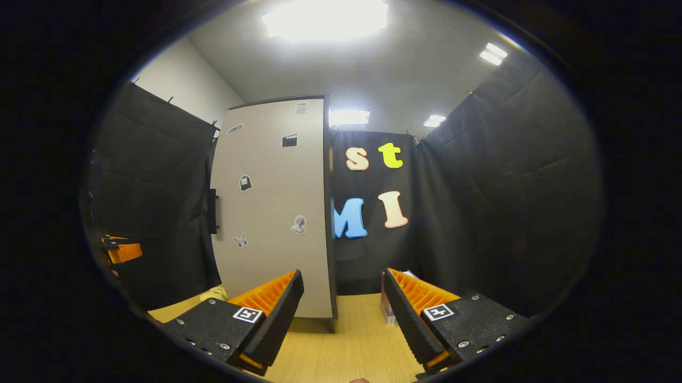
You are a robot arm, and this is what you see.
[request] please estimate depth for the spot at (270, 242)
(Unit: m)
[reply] 0.395
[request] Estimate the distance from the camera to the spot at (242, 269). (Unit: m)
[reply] 0.377
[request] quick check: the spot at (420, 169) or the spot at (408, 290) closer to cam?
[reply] spot at (408, 290)
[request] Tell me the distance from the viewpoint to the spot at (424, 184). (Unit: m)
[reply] 1.121
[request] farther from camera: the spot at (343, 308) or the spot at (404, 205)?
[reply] spot at (404, 205)
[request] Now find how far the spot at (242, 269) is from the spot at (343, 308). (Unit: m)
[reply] 0.462
